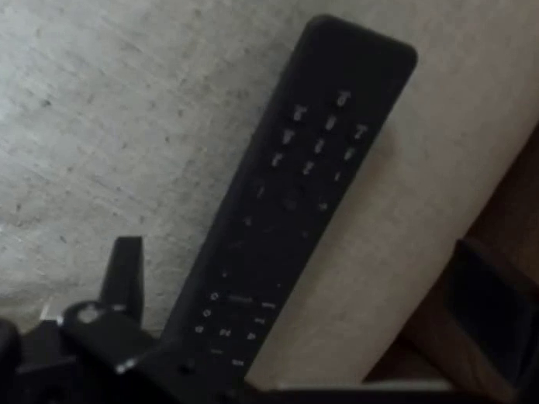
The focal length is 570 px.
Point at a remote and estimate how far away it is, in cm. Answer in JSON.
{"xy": [349, 67], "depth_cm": 20.0}
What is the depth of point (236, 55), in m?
0.21
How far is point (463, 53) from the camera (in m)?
0.24
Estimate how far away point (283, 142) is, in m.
0.21
